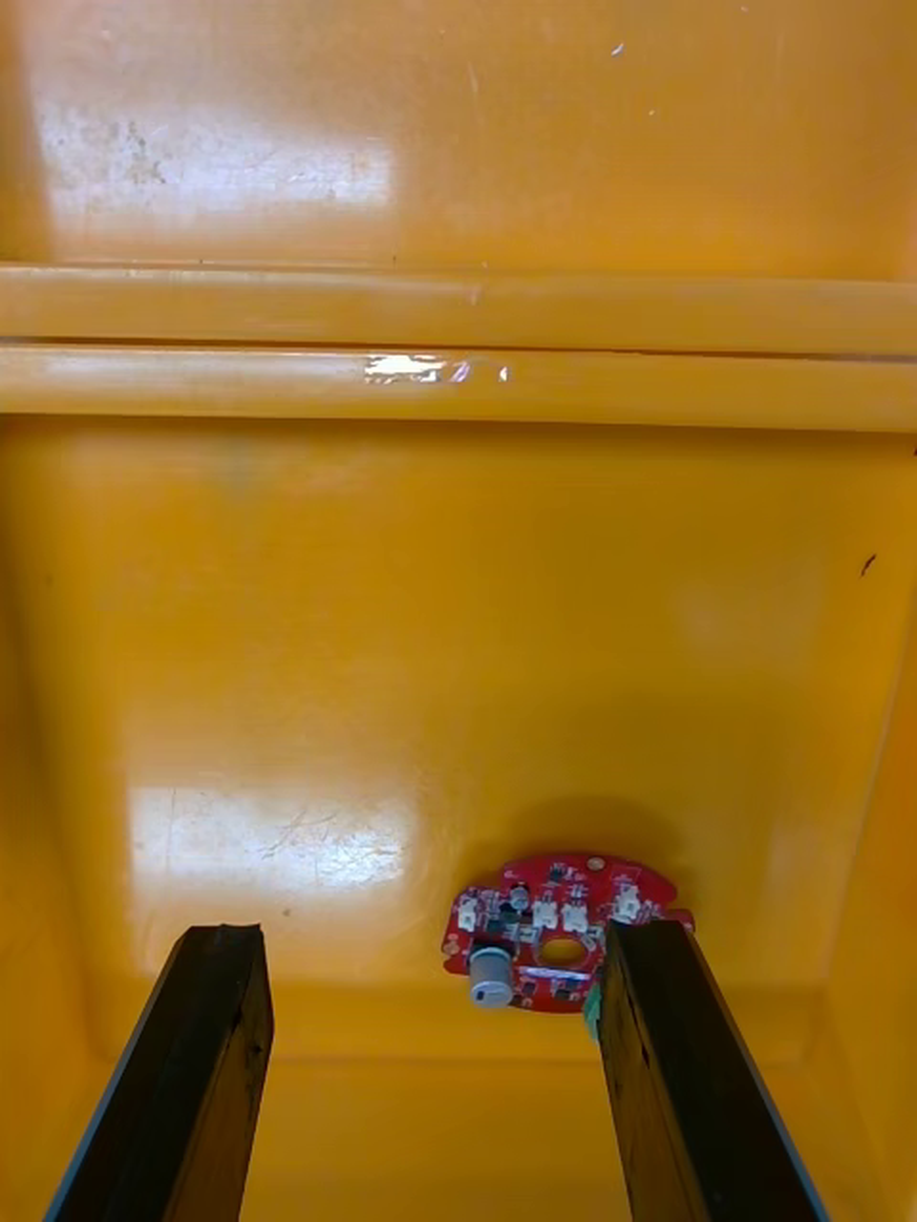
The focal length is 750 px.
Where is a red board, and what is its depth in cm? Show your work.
Position in the image: (554, 930)
Edges: (470, 988), (637, 863)
Apparent span = sqrt((637 - 470)^2 + (988 - 863)^2) = 209 px
True span: about 7.7 cm
Depth = focal length * true span / apparent span = 750 * 7.7 / 209 = 27.6 cm
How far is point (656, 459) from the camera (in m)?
0.23
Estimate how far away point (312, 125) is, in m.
0.20
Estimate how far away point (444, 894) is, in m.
0.29
